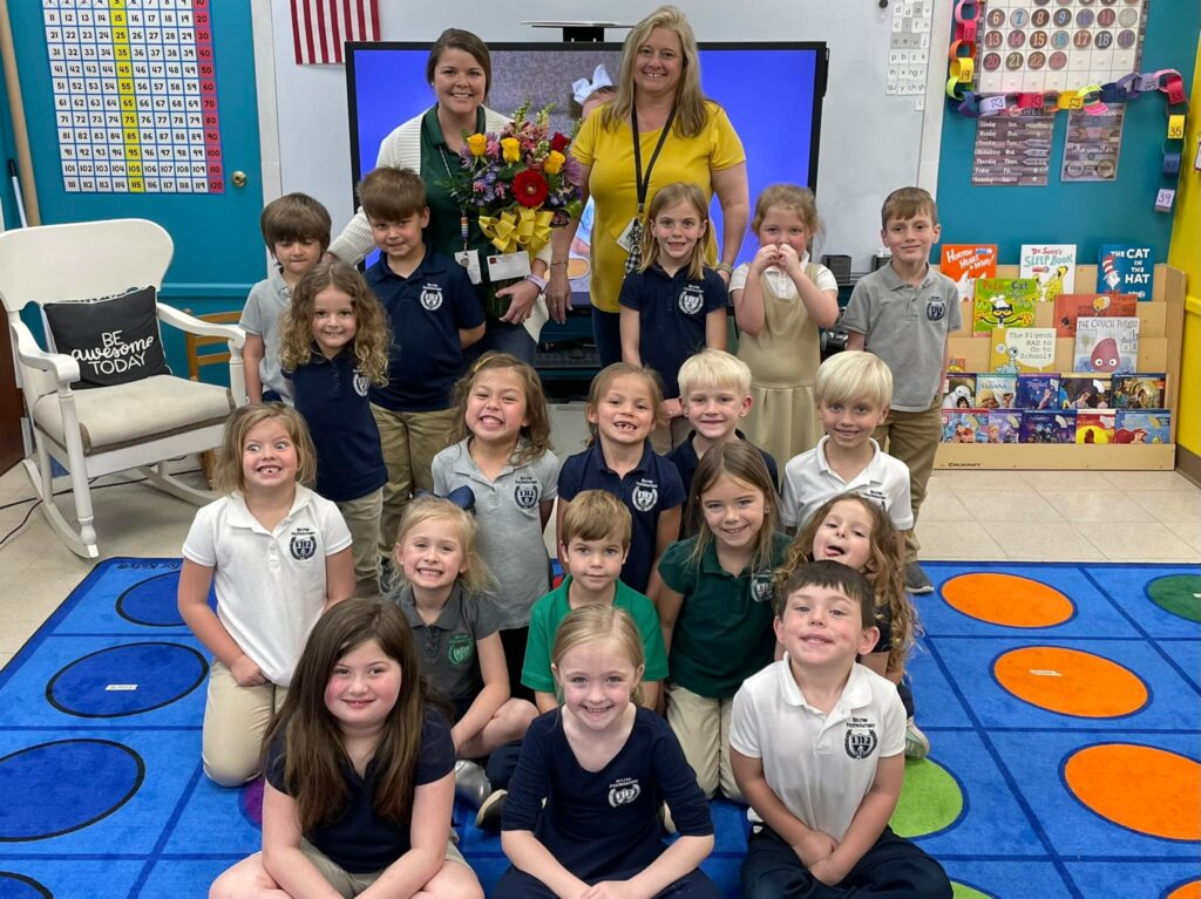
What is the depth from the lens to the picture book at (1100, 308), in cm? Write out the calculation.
Opposite edges: (1053, 315), (1136, 313)
Physical size parallel to the image plane ≈ 35.5 cm
Size in pixels = sqrt((1136 - 1053)^2 + (315 - 313)^2) = 83 px
Focal length ≈ 1120 px
Depth = focal length * physical size / size in pixels = 1120 * 35.5 / 83 = 479.0 cm
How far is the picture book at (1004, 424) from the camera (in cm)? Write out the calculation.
Opposite edges: (987, 426), (1021, 426)
Physical size parallel to the image plane ≈ 14.5 cm
Size in pixels = 1021 - 987 = 34 px
Depth = focal length * physical size / size in pixels = 1120 * 14.5 / 34 = 477.6 cm
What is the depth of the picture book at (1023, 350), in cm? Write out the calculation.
Opposite edges: (990, 350), (1055, 350)
Physical size parallel to the image plane ≈ 27.6 cm
Size in pixels = 1055 - 990 = 65 px
Depth = focal length * physical size / size in pixels = 1120 * 27.6 / 65 = 475.6 cm
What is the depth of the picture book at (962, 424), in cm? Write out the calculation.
Opposite edges: (942, 426), (988, 426)
Physical size parallel to the image plane ≈ 19.8 cm
Size in pixels = 988 - 942 = 46 px
Depth = focal length * physical size / size in pixels = 1120 * 19.8 / 46 = 482.1 cm
